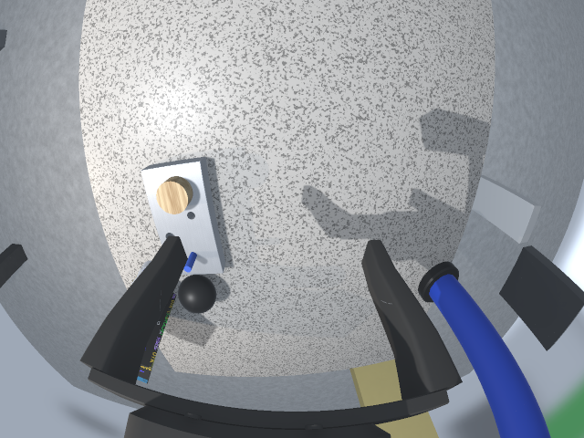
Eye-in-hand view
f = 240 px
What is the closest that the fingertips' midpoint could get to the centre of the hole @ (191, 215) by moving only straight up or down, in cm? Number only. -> 10.3
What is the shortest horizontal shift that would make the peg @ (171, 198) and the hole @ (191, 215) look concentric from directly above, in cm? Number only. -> 3.2
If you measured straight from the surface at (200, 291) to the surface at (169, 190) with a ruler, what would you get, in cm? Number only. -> 14.1
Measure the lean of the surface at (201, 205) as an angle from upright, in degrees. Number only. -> 90
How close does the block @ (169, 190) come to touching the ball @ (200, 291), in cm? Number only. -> 0.5
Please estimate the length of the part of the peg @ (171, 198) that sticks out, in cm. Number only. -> 1.9
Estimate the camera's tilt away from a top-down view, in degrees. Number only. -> 27
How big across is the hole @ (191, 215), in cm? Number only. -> 1.0
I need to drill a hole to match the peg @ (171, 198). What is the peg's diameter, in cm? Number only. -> 3.8
